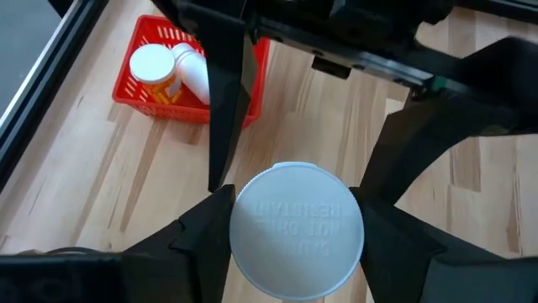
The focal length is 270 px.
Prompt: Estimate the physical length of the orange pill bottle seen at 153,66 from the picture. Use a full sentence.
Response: The physical length of the orange pill bottle seen at 153,66 comes to roughly 62 mm.

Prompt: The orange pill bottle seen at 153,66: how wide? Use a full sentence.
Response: The orange pill bottle seen at 153,66 is approximately 38 mm in width.

